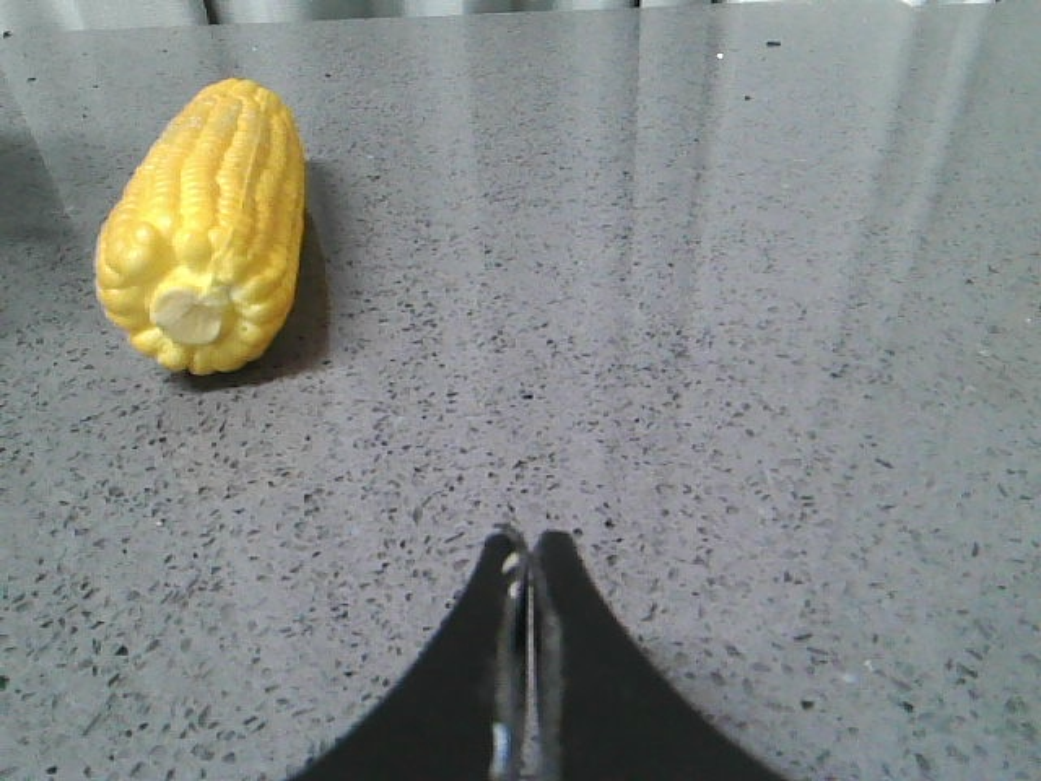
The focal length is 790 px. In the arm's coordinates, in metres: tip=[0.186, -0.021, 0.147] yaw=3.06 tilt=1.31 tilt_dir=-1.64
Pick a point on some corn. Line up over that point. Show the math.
Corn: at (205, 222)
Spot straight below the gripper: (542, 737)
Gap right in the picture ~ -0.078 m
Gap up in the picture ~ 0.109 m
Picture right, in the arm's axes = (cos(yaw), sin(yaw)) = (cos(3.06), sin(3.06)) = (-0.997, 0.082)
Picture up, in the arm's axes = (-sin(yaw), cos(yaw)) = (-0.082, -0.997)
Move = gap right * picture right + gap up * picture up = -0.078 * (-0.997, 0.082) + 0.109 * (-0.082, -0.997) = (0.069, -0.115) m
New position = tip + move = (0.186, -0.021) + (0.069, -0.115) = (0.255, -0.136) m
Length of the move = sqrt(0.069**2 + (-0.115)**2) = 0.134 m
Already lined up (within 0.02 m)? 0.134 >= 0.02, so no
